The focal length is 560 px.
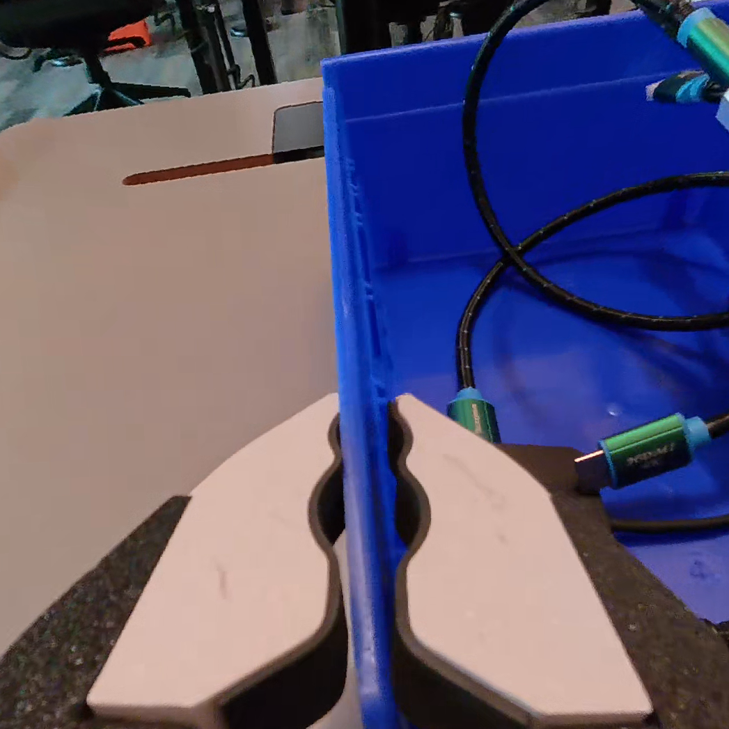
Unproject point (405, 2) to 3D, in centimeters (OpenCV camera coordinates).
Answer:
(11.8, -100.1, 179.8)

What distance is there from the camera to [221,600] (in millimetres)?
71

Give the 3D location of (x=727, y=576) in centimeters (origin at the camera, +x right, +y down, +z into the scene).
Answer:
(11.9, 7.1, 17.4)

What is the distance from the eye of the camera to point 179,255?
0.376 m

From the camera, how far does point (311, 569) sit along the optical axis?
0.251 feet

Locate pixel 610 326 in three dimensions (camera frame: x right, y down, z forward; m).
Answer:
(0.117, -0.014, 0.272)

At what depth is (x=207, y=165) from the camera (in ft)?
1.564

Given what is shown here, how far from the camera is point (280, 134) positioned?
0.500m

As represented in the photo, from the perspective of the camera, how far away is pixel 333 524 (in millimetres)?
101

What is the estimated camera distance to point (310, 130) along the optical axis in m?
0.500

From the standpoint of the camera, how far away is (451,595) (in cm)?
7.2

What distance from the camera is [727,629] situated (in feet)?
0.489
